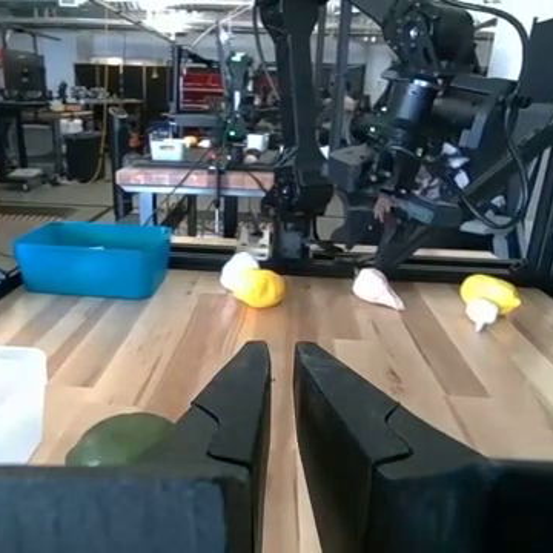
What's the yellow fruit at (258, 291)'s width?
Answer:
6 centimeters.
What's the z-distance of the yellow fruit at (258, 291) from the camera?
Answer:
60 centimeters.
